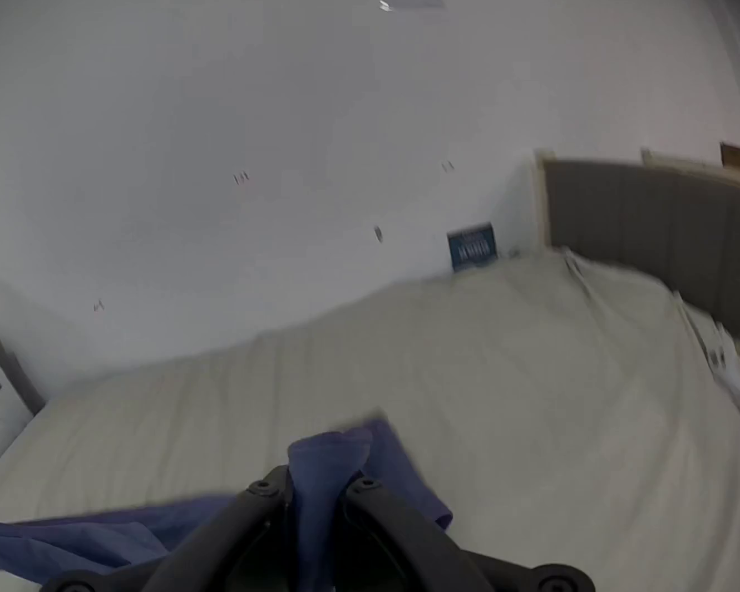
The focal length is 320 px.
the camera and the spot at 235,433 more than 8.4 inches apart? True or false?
True.
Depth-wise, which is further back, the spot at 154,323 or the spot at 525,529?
The spot at 154,323.
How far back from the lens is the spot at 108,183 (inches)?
28.1 inches.
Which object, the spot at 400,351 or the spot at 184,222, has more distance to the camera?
The spot at 184,222.
